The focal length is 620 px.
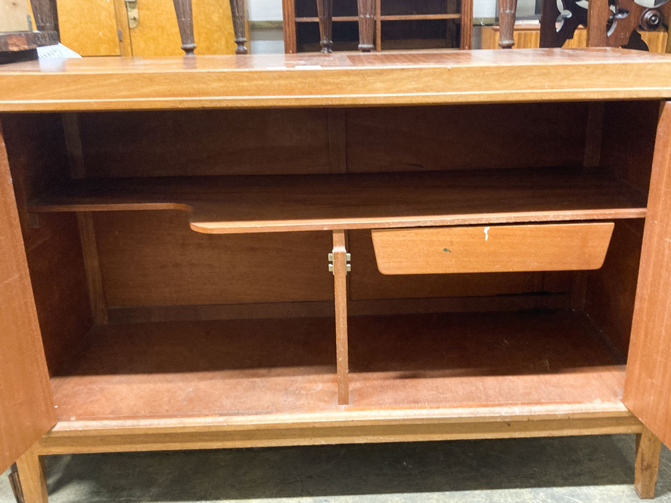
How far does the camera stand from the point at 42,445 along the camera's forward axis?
1.24 m

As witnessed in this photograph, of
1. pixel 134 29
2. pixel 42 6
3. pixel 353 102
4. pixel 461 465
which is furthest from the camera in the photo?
pixel 134 29

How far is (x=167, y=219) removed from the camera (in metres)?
1.60

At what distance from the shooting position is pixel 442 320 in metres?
1.64

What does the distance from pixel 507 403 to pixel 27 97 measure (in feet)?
3.44

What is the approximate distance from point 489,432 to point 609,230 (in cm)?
46

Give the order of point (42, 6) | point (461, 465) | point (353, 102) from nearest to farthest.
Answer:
1. point (353, 102)
2. point (461, 465)
3. point (42, 6)

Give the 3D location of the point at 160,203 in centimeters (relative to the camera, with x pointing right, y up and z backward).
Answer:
(-36, 10, -127)

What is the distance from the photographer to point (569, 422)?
4.06 ft

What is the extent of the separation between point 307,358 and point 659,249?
2.59ft

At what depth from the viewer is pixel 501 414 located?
1.22 metres

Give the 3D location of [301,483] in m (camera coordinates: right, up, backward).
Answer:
(-0.08, -0.52, -1.38)

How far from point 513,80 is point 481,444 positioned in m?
0.88

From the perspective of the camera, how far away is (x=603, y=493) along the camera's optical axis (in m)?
1.32

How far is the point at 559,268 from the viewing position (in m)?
1.17

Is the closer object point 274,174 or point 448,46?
point 274,174

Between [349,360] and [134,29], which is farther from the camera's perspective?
[134,29]

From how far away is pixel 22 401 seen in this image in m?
1.11

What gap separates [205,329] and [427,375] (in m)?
0.61

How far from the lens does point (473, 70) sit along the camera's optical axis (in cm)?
105

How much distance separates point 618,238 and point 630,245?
5cm

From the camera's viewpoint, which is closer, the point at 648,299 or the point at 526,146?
the point at 648,299

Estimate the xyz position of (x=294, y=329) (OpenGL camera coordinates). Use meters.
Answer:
(-0.11, -0.20, -1.62)
